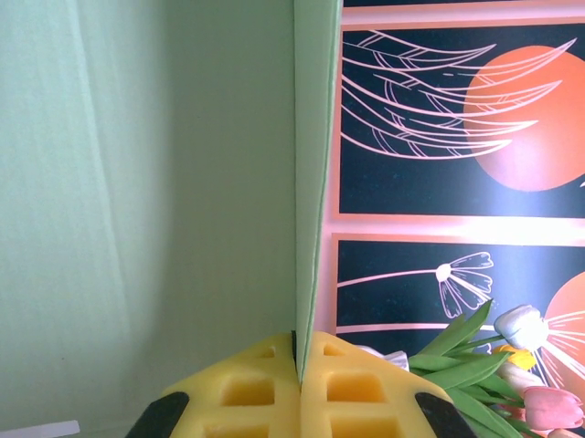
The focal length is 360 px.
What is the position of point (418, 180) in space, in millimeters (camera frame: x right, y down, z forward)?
(201, -68, 575)

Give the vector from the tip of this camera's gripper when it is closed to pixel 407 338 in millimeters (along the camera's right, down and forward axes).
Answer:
(178, 148, 470)

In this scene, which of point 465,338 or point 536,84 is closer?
point 465,338

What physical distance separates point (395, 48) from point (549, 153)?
29.4 centimetres

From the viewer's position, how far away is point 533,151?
0.557m

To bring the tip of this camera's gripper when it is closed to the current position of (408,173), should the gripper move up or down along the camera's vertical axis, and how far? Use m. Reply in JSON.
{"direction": "up", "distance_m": 0.113}

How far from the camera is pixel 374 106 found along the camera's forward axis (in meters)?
0.588

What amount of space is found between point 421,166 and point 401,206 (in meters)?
0.072

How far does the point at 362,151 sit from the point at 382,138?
39mm

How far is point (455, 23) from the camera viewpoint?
582mm

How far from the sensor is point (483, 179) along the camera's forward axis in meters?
0.563

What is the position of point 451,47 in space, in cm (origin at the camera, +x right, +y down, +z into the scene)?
(25.8, -28.4, 58.1)

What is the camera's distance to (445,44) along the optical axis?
1.910 feet

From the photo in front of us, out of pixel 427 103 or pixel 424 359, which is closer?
pixel 424 359

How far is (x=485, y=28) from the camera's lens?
576 mm

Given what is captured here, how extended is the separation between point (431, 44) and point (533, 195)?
11.44 inches

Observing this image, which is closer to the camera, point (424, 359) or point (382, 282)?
point (424, 359)

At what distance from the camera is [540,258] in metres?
0.546

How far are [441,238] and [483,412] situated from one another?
0.290 meters

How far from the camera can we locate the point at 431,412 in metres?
0.056

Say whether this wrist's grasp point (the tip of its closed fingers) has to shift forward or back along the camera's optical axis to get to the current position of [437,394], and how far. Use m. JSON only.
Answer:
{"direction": "back", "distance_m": 0.031}

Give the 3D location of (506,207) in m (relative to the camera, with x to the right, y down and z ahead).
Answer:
(0.334, -0.024, 0.557)

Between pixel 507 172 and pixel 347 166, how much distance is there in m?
0.248

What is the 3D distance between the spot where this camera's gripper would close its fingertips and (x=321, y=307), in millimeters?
499

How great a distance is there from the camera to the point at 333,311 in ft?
1.894
